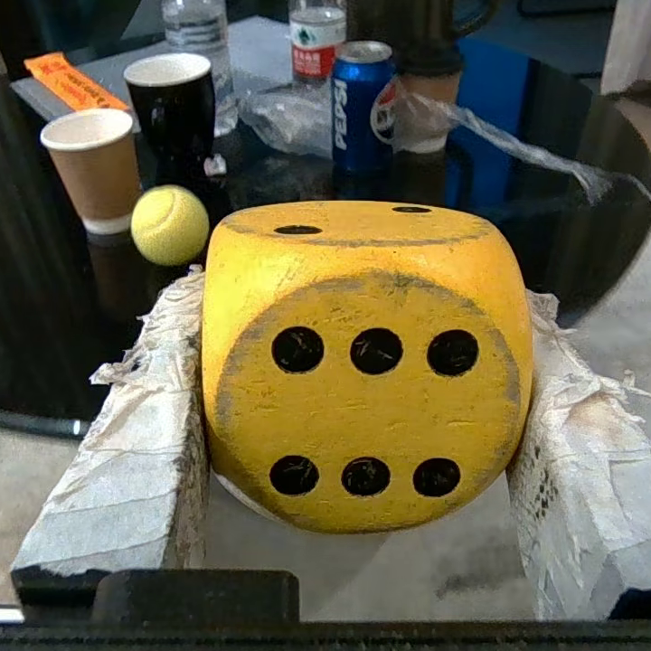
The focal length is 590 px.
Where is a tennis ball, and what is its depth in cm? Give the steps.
Location: (169, 215)
Endpoints: (169, 185), (169, 265)
Size in pixels = 265 - 185 = 80 px
True size ~ 6.6 cm
Depth = focal length * true size / size in pixels = 590 * 6.6 / 80 = 48.7 cm
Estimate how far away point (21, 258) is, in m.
0.540
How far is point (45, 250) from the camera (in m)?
0.545
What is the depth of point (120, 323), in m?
0.463
